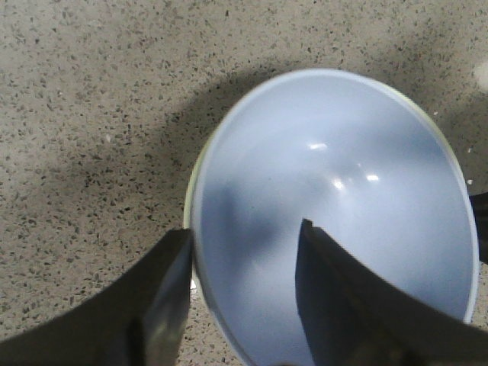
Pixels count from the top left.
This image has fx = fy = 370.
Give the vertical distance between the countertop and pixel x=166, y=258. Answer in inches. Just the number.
4.4
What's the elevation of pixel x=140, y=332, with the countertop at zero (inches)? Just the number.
5.2
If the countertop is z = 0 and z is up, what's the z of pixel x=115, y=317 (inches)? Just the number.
5.3
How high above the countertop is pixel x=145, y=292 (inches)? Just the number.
5.0
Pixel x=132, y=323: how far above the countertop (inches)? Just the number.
5.4
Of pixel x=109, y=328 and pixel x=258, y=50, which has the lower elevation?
pixel x=258, y=50
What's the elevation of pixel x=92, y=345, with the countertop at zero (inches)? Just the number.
5.7
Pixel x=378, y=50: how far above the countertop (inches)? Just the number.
0.0
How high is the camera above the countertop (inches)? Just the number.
8.3
